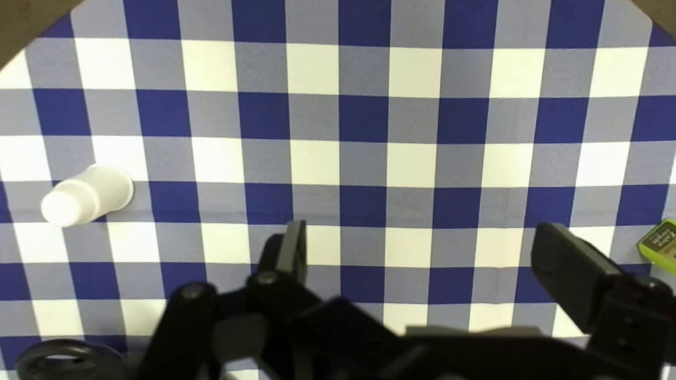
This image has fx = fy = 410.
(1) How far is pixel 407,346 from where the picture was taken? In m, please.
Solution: 0.083m.
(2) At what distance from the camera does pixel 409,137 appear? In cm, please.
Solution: 38.0cm.
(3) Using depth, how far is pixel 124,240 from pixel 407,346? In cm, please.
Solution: 38.9cm.
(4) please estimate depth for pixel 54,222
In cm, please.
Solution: 31.7cm.
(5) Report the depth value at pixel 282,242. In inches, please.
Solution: 5.4in.
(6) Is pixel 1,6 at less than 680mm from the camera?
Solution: No.
